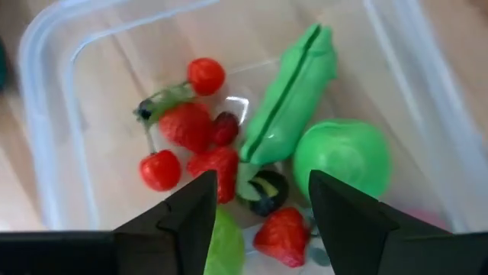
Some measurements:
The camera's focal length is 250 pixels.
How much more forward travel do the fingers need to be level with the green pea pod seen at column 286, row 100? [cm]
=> 4.0cm
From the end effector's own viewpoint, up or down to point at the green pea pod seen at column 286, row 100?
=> Up
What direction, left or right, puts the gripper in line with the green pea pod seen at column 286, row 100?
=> Right
